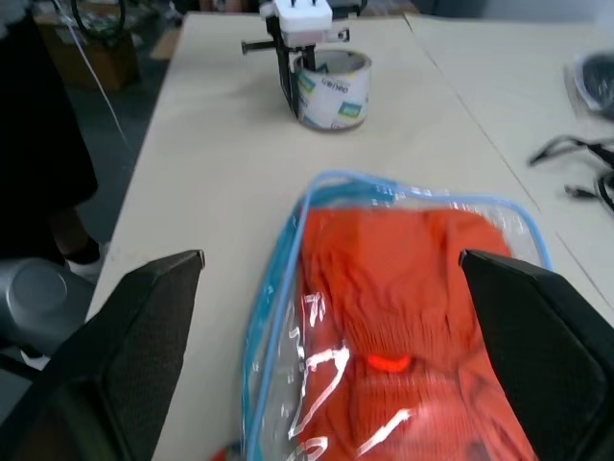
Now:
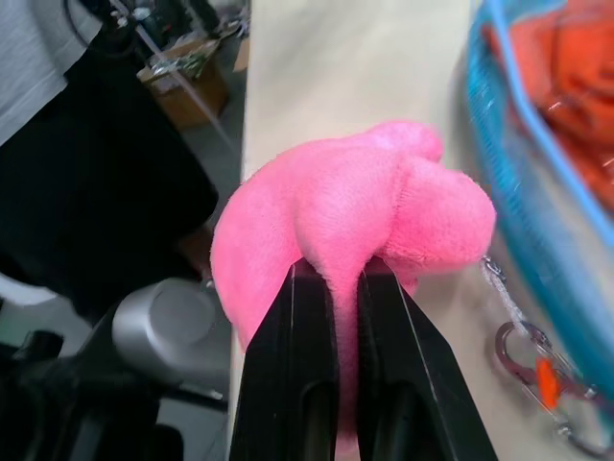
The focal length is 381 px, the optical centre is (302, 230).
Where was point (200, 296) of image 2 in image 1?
[60, 277]
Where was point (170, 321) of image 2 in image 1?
[29, 292]
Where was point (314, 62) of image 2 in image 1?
[195, 147]
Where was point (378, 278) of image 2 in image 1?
on the gripper
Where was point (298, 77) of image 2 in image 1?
[182, 154]
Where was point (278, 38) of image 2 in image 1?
[179, 113]
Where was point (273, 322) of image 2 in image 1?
on the gripper
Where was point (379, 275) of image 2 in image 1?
on the gripper
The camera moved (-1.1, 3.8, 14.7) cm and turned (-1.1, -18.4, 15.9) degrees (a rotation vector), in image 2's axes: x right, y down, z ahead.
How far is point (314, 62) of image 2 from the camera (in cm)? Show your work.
Match in image 1: (195, 147)
Lens distortion: small
With the camera's turn undone = (195, 147) rotated by (1.1, 18.4, -15.9) degrees = (300, 158)
Shift in y = 158 - 62 = 96 px
Pixels from centre = 158 - 230 = -72 px
Depth = (focal length * move down - pixels from centre * move ahead) / shift = (381 * 3.8 - (-72) * 14.7) / 96 = (1447.8 - (-1058.4)) / 96 = 2506.2 / 96 = 26.1 cm
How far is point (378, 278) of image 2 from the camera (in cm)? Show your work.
Match in image 1: it moves with the camera, so can't triangulate
Depth by eye ≈ 7.7 cm
